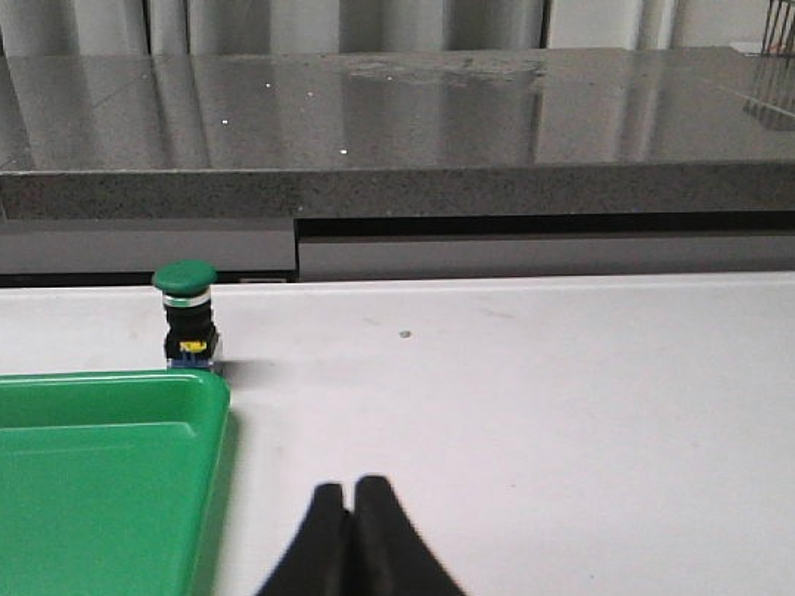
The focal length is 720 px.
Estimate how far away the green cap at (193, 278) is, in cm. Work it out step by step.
Actual span ~ 3.6 cm
Edges: (154, 278), (216, 278)
Apparent span = 216 - 154 = 62 px
Depth = focal length * actual span / apparent span = 720 * 3.6 / 62 = 41.8 cm
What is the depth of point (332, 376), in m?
0.474
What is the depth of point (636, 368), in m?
0.478
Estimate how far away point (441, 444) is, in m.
0.411
